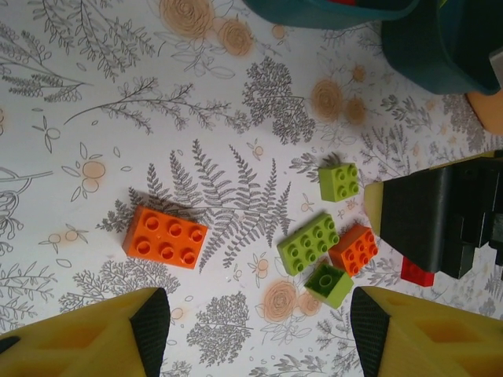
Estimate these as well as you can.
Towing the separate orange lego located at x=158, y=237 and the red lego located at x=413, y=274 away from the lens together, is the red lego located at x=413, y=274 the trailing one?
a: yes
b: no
b: no

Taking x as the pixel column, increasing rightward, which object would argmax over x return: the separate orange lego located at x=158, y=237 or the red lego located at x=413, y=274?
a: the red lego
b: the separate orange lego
a: the red lego

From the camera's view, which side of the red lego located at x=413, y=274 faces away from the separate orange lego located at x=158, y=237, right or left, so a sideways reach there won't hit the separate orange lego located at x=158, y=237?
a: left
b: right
b: right

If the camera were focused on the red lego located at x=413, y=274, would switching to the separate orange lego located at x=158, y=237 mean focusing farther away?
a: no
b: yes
a: no

